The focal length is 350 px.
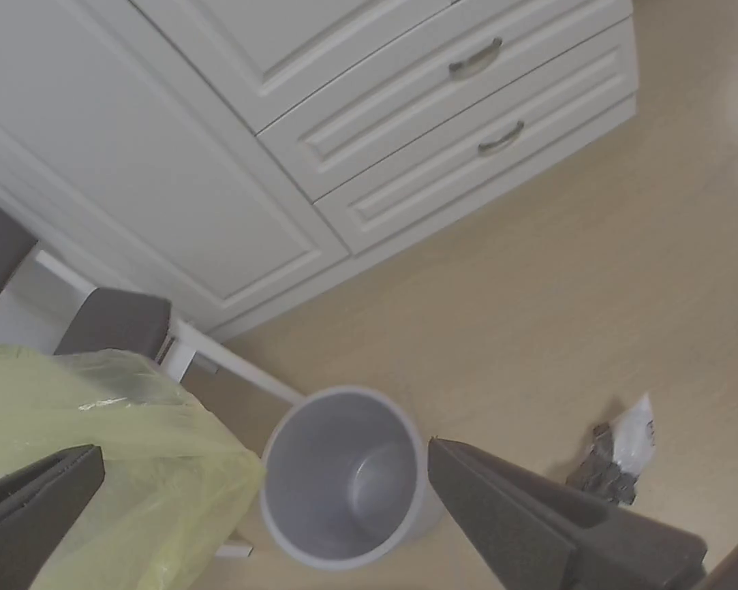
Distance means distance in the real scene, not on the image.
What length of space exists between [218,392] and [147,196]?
56.6 cm

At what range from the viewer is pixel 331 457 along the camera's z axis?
566 mm

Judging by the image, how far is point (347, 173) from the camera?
0.66 metres

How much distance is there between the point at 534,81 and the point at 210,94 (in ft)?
1.96

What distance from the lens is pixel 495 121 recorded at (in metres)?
0.66

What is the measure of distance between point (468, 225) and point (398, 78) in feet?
1.26

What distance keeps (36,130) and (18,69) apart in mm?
114

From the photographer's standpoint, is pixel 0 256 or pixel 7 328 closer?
pixel 0 256

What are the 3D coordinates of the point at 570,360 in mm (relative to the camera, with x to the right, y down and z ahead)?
(346, 111, 594)

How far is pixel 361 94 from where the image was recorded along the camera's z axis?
0.55 metres

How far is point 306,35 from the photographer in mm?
450

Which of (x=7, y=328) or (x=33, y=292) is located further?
(x=7, y=328)

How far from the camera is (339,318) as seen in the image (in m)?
0.85

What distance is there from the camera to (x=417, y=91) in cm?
57.2

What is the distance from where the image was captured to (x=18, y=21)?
0.827 ft

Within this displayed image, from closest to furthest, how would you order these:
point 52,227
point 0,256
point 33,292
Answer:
1. point 0,256
2. point 52,227
3. point 33,292

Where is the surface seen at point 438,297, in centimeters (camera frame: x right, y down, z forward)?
(14.8, 0.5, 77.0)

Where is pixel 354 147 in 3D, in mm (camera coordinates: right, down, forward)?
(-16, -265, 619)

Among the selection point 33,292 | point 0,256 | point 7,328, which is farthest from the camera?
point 7,328

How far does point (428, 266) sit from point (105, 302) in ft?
2.23

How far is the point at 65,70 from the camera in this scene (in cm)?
34.1

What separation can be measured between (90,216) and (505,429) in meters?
0.86

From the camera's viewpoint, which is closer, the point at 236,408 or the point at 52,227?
the point at 52,227
